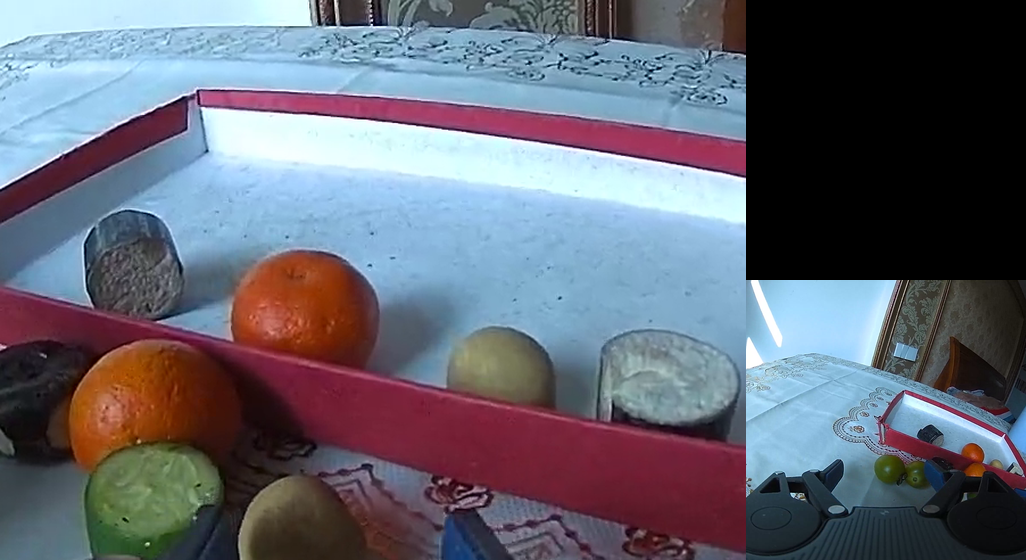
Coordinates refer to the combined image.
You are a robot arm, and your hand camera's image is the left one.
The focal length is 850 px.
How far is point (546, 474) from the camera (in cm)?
19.3
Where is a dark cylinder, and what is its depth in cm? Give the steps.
Position in the image: (135, 278)
Endpoints: (83, 265), (182, 265)
Size in pixels = 182 − 83 = 99 px
Physical size ≈ 3.4 cm
Depth = focal length × physical size / size in pixels = 850 × 3.4 / 99 = 29.2 cm
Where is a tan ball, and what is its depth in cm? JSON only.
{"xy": [300, 540], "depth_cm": 17.6}
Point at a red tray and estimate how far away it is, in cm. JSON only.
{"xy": [474, 420], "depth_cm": 19.2}
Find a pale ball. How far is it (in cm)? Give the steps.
Position in the image: (499, 369)
Endpoints: (448, 356), (554, 372)
Size in pixels = √((554 − 448)² + (372 − 356)²) = 107 px
Physical size ≈ 2.8 cm
Depth = focal length × physical size / size in pixels = 850 × 2.8 / 107 = 22.2 cm
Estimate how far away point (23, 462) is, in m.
0.234
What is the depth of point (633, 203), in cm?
33.6
